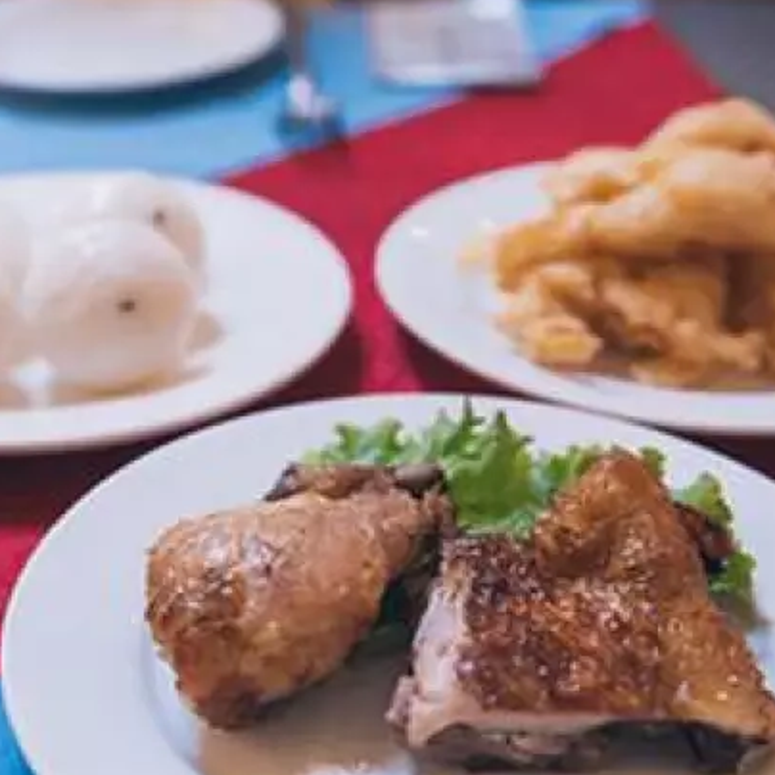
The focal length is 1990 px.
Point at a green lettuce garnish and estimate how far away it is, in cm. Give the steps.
Location: (516, 478)
Endpoints: (338, 426), (747, 551)
Size in pixels = sqrt((747 - 338)^2 + (551 - 426)^2) = 428 px
True size: about 11.7 cm
Depth = focal length * true size / size in pixels = 1990 * 11.7 / 428 = 54.4 cm
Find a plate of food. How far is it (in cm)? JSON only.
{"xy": [478, 691], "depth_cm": 45.1}
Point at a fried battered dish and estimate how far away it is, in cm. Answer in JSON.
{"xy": [708, 261], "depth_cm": 66.0}
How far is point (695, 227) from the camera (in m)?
0.649
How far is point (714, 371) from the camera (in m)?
0.642
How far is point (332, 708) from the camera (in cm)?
49.4
